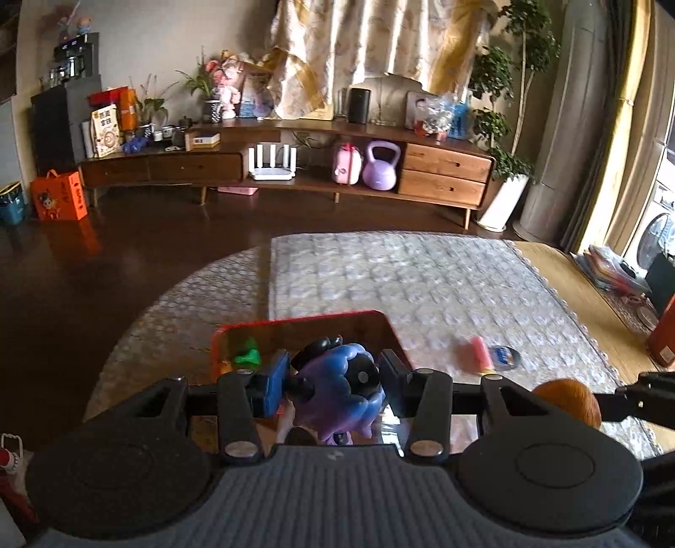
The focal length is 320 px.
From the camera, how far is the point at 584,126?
119.7 centimetres

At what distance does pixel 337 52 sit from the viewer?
136.5 cm

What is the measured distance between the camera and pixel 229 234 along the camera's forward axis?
150.2 cm

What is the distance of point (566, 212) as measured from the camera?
1.52 metres

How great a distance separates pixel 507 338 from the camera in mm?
407

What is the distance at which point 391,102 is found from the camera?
1.65 meters

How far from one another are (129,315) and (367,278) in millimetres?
1004

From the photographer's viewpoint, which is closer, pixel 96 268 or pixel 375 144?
pixel 96 268

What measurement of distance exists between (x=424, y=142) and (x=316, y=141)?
2.179ft

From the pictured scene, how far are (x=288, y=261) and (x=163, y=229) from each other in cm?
133.1

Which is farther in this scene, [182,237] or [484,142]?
[484,142]

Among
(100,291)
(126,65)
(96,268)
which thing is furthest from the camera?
(126,65)

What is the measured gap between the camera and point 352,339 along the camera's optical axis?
359 millimetres

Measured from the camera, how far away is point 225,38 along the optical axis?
1.35m

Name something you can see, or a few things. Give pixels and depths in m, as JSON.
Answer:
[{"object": "open red box", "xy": [304, 319], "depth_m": 0.323}, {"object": "long wooden sideboard", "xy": [443, 169], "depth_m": 1.537}, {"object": "quilted mat", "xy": [422, 274], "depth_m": 0.513}]

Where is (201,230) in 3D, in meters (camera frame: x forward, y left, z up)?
(1.512, 0.681, 0.259)

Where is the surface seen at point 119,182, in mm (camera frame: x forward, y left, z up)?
(1524, 1304, 600)

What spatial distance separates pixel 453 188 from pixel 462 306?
134.8 centimetres
